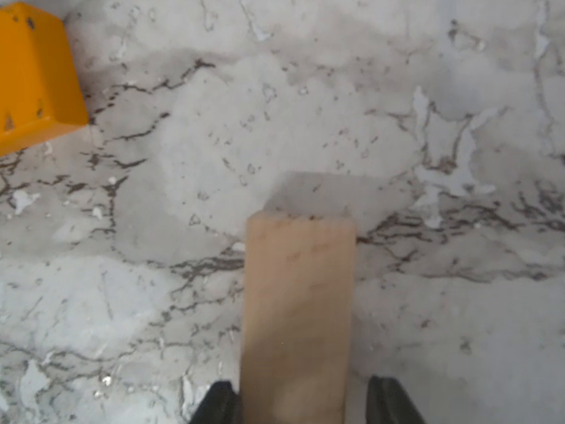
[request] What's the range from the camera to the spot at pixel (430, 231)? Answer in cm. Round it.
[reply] 10 centimetres.
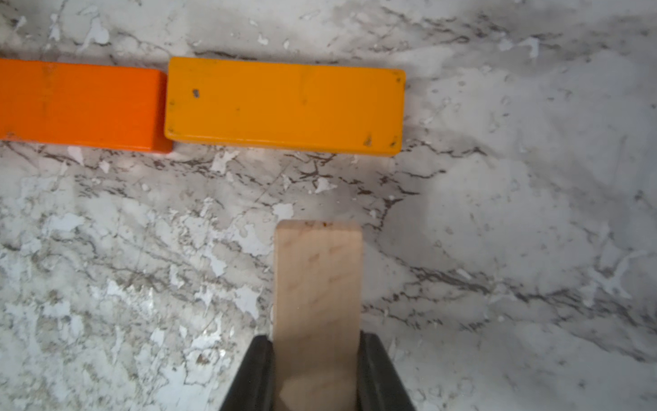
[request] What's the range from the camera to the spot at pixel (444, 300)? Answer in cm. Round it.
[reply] 13 centimetres.
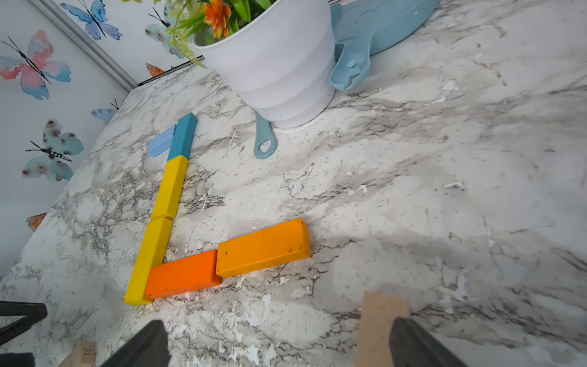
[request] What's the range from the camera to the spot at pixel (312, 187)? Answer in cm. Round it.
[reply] 23 centimetres.
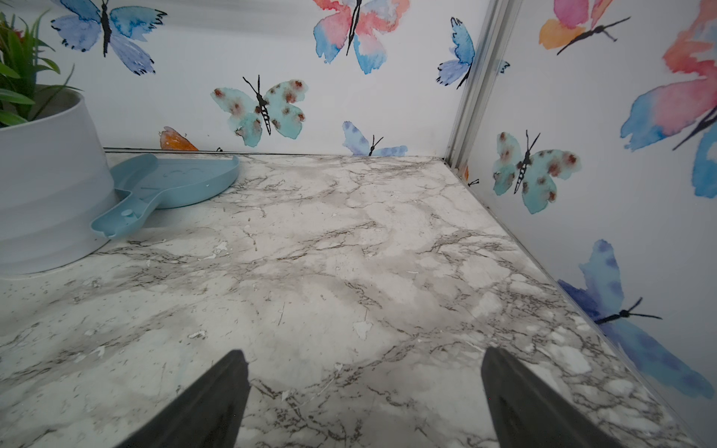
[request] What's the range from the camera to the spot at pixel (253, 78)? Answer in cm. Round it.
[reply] 40 centimetres.
